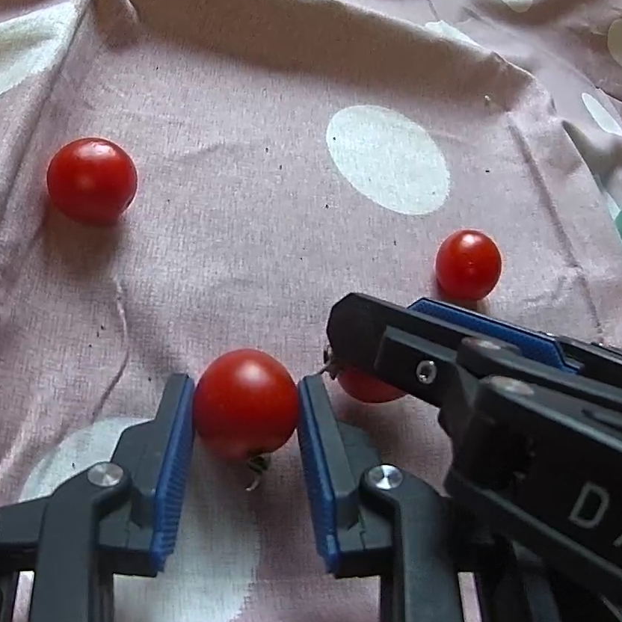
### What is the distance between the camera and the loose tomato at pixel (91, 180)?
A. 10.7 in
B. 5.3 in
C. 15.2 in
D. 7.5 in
B. 5.3 in

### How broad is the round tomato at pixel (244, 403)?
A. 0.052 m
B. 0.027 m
B. 0.027 m

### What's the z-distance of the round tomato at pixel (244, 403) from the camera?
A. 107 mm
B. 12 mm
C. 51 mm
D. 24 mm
A. 107 mm

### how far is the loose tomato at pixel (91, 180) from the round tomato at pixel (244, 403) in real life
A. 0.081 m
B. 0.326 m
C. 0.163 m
A. 0.081 m

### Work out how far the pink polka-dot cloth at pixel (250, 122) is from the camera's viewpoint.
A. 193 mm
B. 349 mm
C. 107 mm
A. 193 mm

